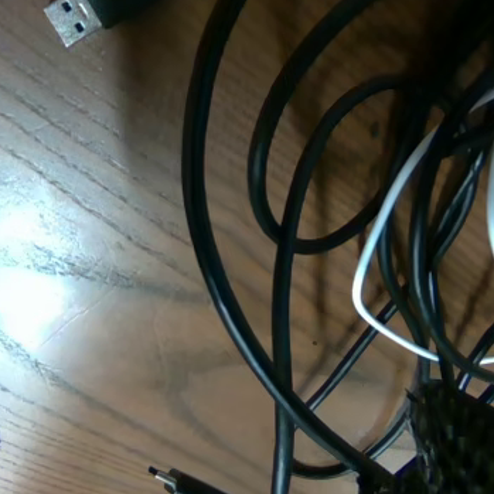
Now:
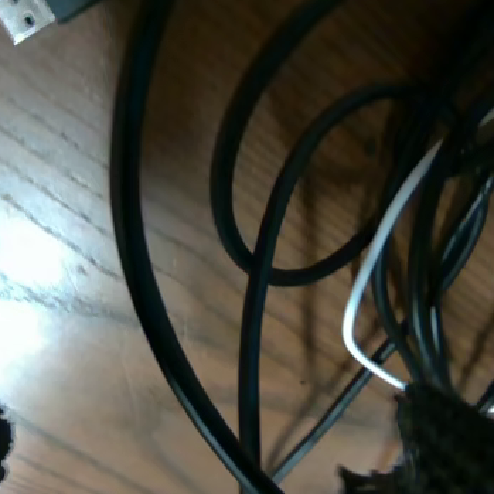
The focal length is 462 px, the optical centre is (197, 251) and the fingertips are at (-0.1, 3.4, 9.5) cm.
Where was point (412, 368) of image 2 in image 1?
[413, 327]
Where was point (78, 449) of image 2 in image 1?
[114, 408]
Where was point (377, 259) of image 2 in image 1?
[381, 232]
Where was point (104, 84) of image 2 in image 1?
[141, 80]
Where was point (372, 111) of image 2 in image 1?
[378, 100]
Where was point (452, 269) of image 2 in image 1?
[446, 238]
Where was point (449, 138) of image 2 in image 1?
[444, 122]
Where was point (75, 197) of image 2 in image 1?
[115, 181]
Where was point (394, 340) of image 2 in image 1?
[396, 302]
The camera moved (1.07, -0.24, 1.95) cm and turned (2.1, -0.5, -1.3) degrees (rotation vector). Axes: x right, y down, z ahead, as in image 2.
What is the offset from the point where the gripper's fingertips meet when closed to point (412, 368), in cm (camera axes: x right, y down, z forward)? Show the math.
Match in image 1: (413, 327)
Lens distortion: small
Corrected for the turn = (413, 327) rotated by (-2.1, 0.5, 1.3) degrees = (417, 350)
Parallax in y = 350 - 368 = -18 px
Pixels from centre = 350 - 251 = 99 px
Depth = (focal length * move down - pixels from centre * move ahead) / parallax = (462 * (-0.24) - 99 * 1.95) / (-18) = (-110.88 - 193.05) / (-18) = -303.93 / (-18) = 16.9 cm
Right of the camera = (x - centre x) * depth / focal length = (412 - 197) * 16.9 / 462 = 7.9 cm
Down from the camera = (y - centre y) * depth / focal length = (368 - 251) * 16.9 / 462 = 4.3 cm
Offset = (right, down, depth) - fingertips = (7.9, 4.3, 16.9) - (-0.1, 3.4, 9.5) = (8.0, 0.9, 7.4) cm
Between the fingers? no
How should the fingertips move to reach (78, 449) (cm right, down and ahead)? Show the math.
Match in image 1: (114, 408)
Lens distortion: small
Corrected for the turn = (114, 408) rotated by (-2.1, 0.5, 1.3) degrees = (113, 425)
Parallax in x = 113 - 78 = 35 px
Pixels from centre = 113 - 197 = -84 px
Depth = (focal length * move right - pixels from centre * move ahead) / parallax = (462 * 1.07 - (-84) * 1.95) / 35 = (494.34 - (-163.8)) / 35 = 658.14 / 35 = 18.8 cm
Right of the camera = (x - centre x) * depth / focal length = (78 - 197) * 18.8 / 462 = -4.8 cm
Down from the camera = (y - centre y) * depth / focal length = (449 - 251) * 18.8 / 462 = 8.1 cm
Offset = (right, down, depth) - fingertips = (-4.8, 8.1, 18.8) - (-0.1, 3.4, 9.5) = (-4.7, 4.7, 9.3) cm
Between the fingers? no
